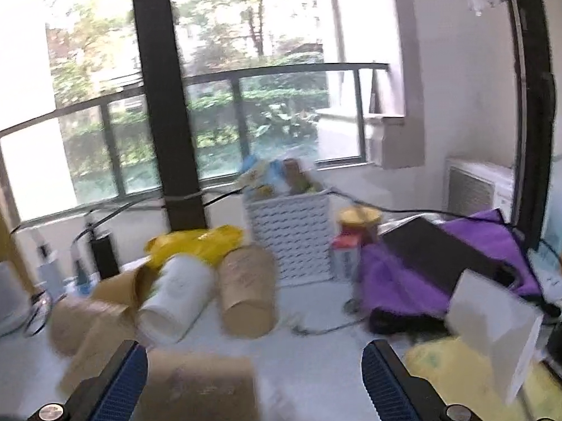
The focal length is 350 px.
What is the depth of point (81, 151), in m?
1.794
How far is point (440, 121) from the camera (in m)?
1.880
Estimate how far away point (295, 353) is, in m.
0.317
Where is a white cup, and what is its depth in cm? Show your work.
Location: (183, 287)
Edge pixels: (152, 287), (200, 313)
Span in the image = sqrt((200 - 152)**2 + (313 - 287)**2) = 55 px
Physical span ~ 5.9 cm
Distance = focal length * physical span / span in the image = 350 * 5.9 / 55 = 37.5 cm
